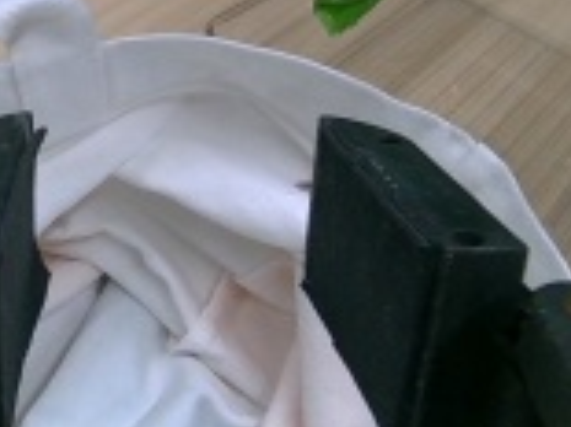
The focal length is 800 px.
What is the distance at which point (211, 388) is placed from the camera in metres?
0.246

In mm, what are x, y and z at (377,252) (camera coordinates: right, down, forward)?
(10, 4, 94)

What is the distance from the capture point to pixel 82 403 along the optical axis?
9.13 inches

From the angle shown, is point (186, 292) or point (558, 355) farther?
point (186, 292)

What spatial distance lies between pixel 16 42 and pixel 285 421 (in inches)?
5.08

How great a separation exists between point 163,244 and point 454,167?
90 mm

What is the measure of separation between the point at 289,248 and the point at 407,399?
14.1 cm

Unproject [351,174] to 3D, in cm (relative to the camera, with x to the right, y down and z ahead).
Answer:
(0.7, -0.5, 10.0)

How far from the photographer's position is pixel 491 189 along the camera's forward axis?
0.713 ft

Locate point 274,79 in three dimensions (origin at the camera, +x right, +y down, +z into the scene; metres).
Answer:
(-0.004, -0.036, 0.219)

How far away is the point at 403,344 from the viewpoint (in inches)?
3.48

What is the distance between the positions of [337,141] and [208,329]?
16.1 cm

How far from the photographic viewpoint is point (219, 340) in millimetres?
256

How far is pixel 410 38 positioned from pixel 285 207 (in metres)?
0.240

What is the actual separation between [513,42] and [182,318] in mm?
287

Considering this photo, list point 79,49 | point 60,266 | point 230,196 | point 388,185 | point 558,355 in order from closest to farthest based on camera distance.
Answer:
point 558,355 → point 388,185 → point 79,49 → point 230,196 → point 60,266

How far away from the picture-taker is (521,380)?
3.22 inches

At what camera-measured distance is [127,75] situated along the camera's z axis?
0.213 meters

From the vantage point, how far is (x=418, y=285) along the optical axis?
85 mm

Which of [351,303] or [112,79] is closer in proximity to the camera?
[351,303]

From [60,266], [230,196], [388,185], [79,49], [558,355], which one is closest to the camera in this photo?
[558,355]

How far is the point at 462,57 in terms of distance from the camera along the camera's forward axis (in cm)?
44.0

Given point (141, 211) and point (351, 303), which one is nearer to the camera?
point (351, 303)
